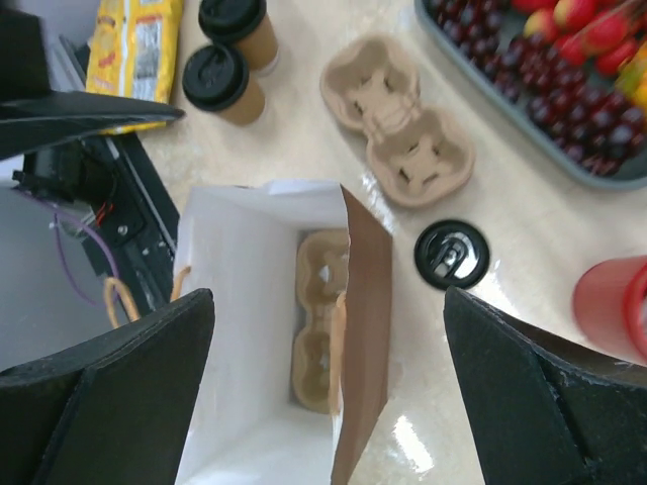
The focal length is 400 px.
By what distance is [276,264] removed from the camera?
0.432 meters

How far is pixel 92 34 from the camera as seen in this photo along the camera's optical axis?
27.33 inches

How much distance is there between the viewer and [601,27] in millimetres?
406

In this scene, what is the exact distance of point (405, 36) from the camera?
1.727ft

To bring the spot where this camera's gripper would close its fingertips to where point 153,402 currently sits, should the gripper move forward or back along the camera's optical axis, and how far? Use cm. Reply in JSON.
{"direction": "back", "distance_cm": 5.0}

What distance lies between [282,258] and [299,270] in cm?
5.1

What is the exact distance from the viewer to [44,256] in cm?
64.9

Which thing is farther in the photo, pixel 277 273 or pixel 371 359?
pixel 277 273

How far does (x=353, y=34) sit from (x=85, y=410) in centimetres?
58.1

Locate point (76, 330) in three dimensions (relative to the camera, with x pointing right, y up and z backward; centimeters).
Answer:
(-40.0, -12.9, -61.6)

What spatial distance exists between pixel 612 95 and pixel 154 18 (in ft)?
2.018

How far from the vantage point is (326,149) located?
21.31 inches

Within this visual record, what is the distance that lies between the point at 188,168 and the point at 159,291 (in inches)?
7.44

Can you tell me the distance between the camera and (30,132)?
0.189 m

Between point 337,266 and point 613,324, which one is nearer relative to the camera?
point 613,324

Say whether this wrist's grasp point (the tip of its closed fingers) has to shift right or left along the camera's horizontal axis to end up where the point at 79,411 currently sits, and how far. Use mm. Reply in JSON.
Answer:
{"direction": "left", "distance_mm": 44}

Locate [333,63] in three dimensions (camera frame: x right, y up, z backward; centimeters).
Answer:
(0.2, 22.2, -47.3)

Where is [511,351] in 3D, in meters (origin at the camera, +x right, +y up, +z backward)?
(0.043, -0.024, -0.094)

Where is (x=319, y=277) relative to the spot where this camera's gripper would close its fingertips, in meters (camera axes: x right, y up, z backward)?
(-0.013, -0.019, -0.365)

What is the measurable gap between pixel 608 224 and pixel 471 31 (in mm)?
268

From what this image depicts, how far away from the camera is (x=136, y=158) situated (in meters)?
0.626

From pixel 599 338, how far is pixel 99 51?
0.794 m

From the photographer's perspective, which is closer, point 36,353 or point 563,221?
point 563,221

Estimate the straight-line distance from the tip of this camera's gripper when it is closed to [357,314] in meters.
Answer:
0.127

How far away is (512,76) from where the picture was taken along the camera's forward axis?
464mm

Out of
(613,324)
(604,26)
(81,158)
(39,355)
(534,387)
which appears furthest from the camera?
(39,355)

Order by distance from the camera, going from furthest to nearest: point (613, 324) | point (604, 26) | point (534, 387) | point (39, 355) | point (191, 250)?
point (39, 355), point (604, 26), point (613, 324), point (191, 250), point (534, 387)
